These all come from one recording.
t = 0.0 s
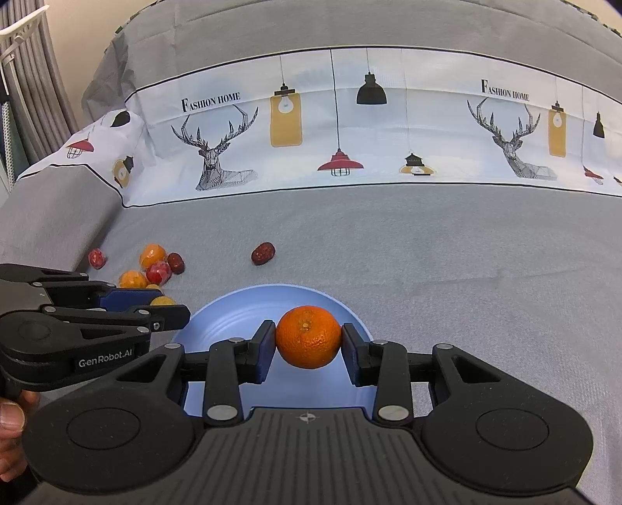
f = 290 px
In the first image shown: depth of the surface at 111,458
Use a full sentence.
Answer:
The surface at 111,458 appears at a camera distance of 1.4 in.
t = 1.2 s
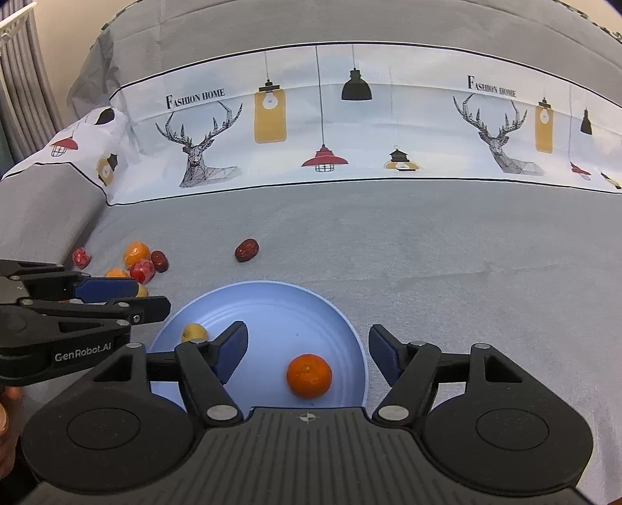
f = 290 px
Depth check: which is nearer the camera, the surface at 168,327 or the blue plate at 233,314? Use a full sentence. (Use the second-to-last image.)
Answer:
Of the blue plate at 233,314 and the surface at 168,327, the one nearer the lens is the surface at 168,327.
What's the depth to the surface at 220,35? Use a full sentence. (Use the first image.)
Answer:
The distance from the camera to the surface at 220,35 is 17.2 in.
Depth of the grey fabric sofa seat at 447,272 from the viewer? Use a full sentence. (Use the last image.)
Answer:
The grey fabric sofa seat at 447,272 lies at roughly 12.1 in from the camera.
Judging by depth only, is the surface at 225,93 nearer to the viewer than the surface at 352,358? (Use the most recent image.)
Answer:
no
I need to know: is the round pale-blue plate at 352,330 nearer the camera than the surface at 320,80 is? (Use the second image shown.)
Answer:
yes
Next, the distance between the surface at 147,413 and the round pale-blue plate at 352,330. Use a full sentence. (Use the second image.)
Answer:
The vector from the surface at 147,413 to the round pale-blue plate at 352,330 has a length of 8.2 in.
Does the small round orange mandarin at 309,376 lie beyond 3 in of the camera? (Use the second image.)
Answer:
yes
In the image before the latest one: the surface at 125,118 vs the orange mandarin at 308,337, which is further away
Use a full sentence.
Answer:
Between the surface at 125,118 and the orange mandarin at 308,337, the one lying at greater depth is the surface at 125,118.
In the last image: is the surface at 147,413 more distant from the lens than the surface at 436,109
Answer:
no
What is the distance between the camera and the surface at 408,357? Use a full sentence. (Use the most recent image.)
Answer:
The camera sees the surface at 408,357 at a depth of 3.6 in.
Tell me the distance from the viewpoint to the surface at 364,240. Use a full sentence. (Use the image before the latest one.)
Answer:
The surface at 364,240 appears at a camera distance of 14.6 in.
